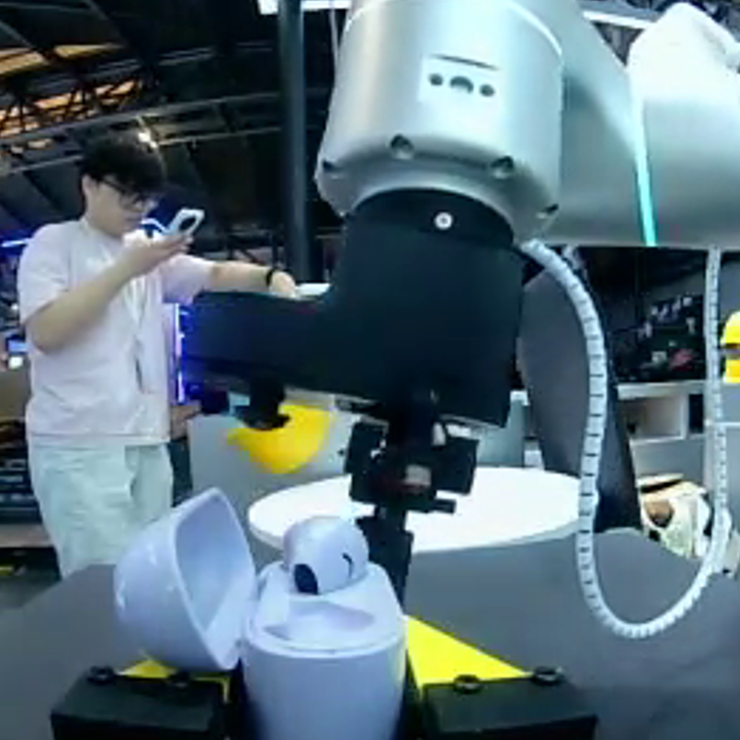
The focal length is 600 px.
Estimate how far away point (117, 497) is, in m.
1.256
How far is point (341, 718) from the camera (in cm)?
8.2
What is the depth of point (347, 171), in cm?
20.1
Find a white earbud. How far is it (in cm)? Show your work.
Position in the image: (324, 545)
Edges: (284, 555), (367, 555)
Size in pixels = 367 - 284 = 83 px
Actual size: about 1.4 cm
Distance = focal length * actual size / size in pixels = 600 * 1.4 / 83 = 10.1 cm
